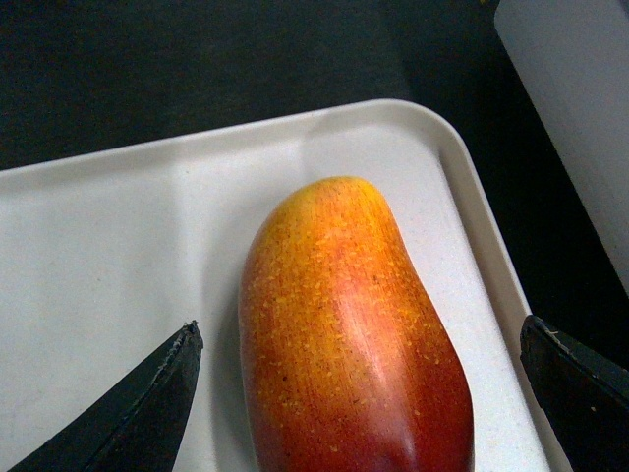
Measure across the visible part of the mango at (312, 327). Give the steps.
Real size ≈ 5.5 cm
Endpoints: (241, 331), (440, 322)
Size in the image = √((440 - 241)² + (331 - 322)²) = 199 px
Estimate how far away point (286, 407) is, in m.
0.092
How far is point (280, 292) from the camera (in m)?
0.105
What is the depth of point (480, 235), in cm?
16.0
